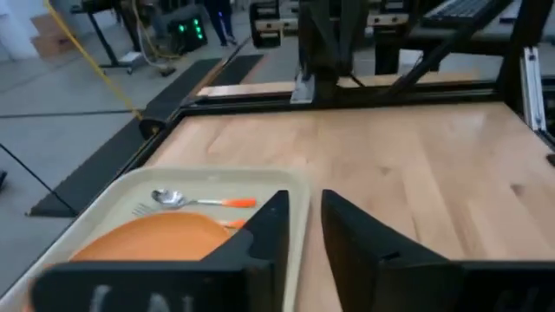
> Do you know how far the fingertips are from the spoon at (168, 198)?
407 millimetres
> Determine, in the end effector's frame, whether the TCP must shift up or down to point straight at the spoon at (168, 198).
down
